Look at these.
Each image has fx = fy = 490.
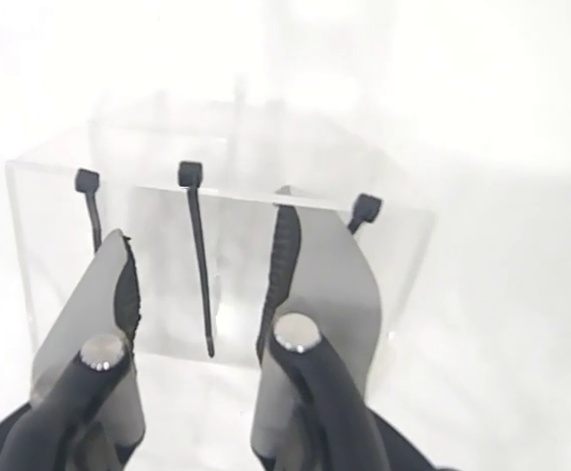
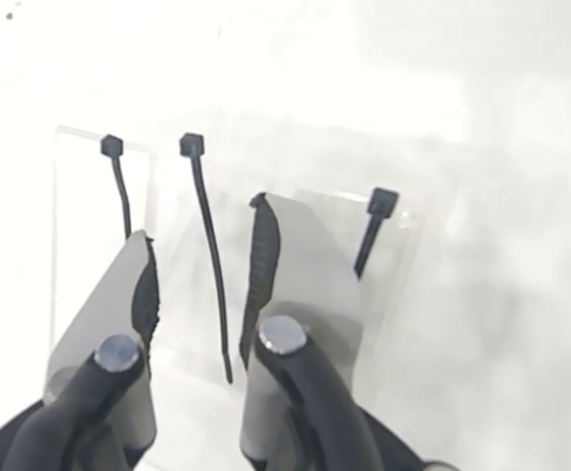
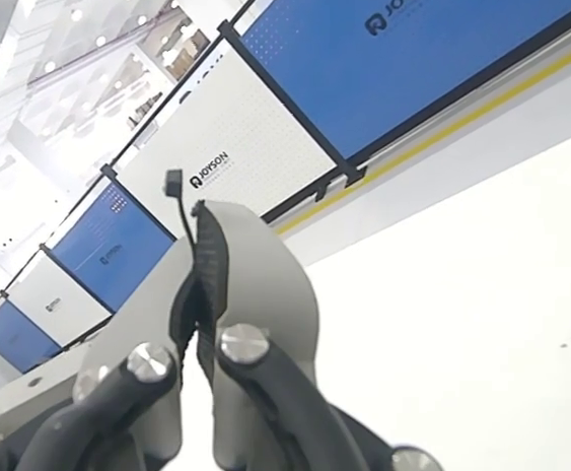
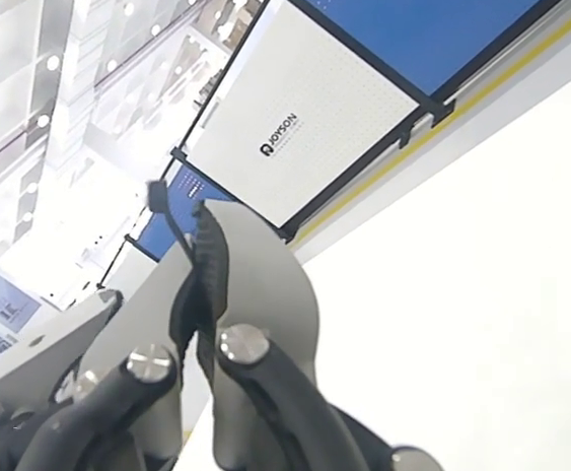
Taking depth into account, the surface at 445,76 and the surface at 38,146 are 791.0 cm apart.
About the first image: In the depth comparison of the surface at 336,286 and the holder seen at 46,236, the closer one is the surface at 336,286.
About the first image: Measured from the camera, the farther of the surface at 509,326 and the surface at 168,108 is the surface at 509,326.
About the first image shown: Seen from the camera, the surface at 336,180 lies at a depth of 13.7 cm.
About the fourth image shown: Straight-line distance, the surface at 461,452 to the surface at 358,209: 223.9 cm.
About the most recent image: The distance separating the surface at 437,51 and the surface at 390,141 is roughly 47.8 cm.
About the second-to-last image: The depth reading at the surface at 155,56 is 836.1 cm.
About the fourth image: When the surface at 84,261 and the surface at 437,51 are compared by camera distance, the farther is the surface at 84,261.
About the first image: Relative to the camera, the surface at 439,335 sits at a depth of 16.3 cm.
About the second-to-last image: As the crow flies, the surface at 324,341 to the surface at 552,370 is 20.2 cm.
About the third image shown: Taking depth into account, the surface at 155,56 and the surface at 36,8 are 218.3 cm apart.
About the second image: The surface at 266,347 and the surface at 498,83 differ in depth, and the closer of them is the surface at 266,347.
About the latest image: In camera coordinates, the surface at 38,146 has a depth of 803.0 cm.
